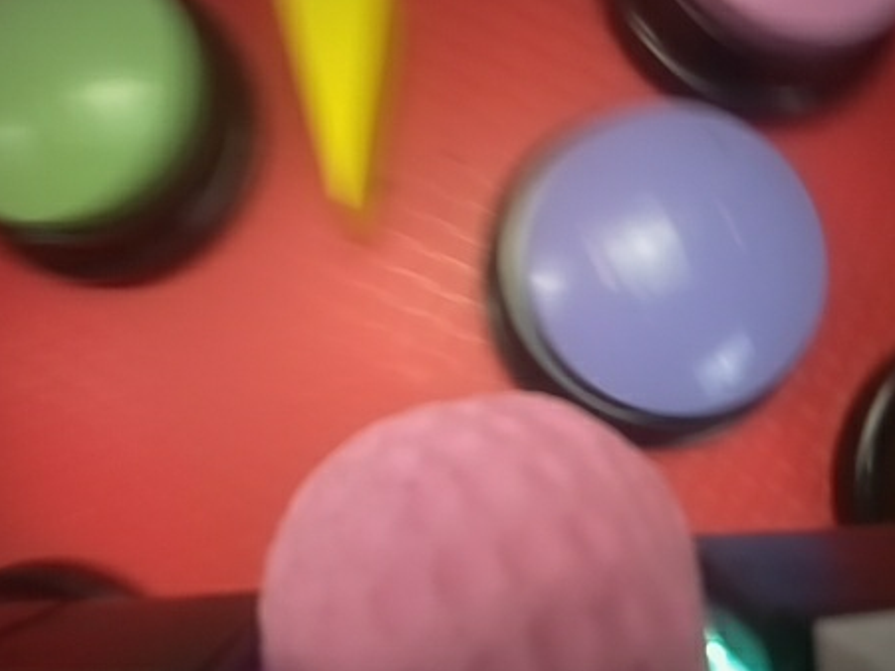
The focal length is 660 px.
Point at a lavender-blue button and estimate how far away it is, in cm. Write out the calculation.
Pixel: (663, 265)
Endpoints: (552, 153), (778, 379)
Apparent size = √((778 - 552)² + (379 - 153)²) = 320 px
Physical size ≈ 7.3 cm
Distance = focal length · physical size / apparent size = 660 · 7.3 / 320 = 15.1 cm
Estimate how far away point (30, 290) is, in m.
0.18
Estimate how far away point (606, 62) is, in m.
0.18
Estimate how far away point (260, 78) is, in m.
0.18
